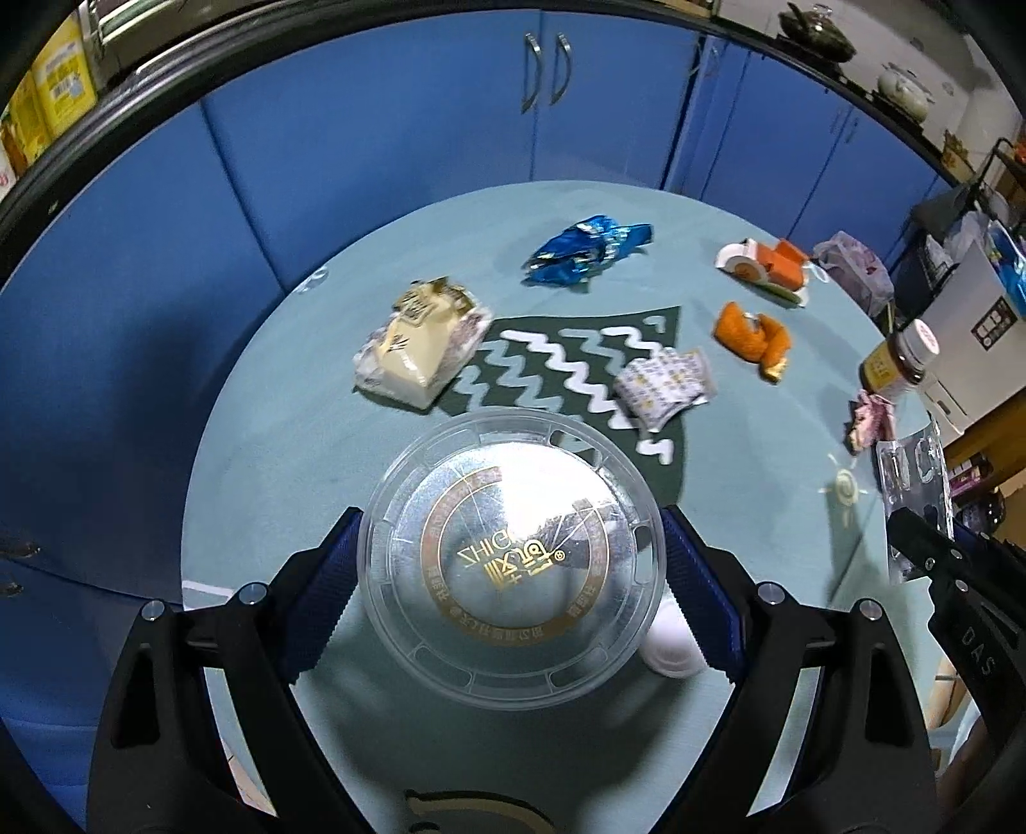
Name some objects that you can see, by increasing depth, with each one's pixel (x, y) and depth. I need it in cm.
- white round cap: [669, 646], 14.0 cm
- beige food package: [433, 330], 18.7 cm
- orange peel: [765, 341], 20.8 cm
- blue foil wrapper: [585, 247], 22.2 cm
- orange and white package: [780, 269], 22.3 cm

